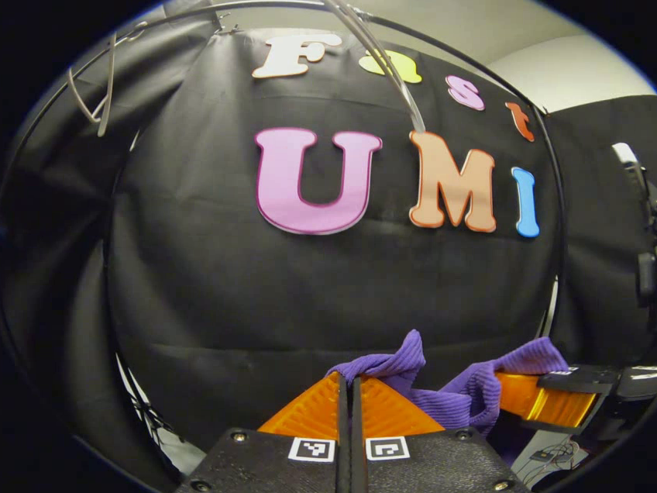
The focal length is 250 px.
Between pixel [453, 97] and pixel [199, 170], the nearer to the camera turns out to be pixel [199, 170].
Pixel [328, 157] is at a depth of 54.5 centimetres.
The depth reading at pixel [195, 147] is 46.8 centimetres.
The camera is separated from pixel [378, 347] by 51.5 centimetres.
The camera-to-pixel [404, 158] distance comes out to 57.0 centimetres.
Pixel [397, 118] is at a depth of 57.3 centimetres.
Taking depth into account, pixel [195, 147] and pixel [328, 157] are 31.7 centimetres apart.
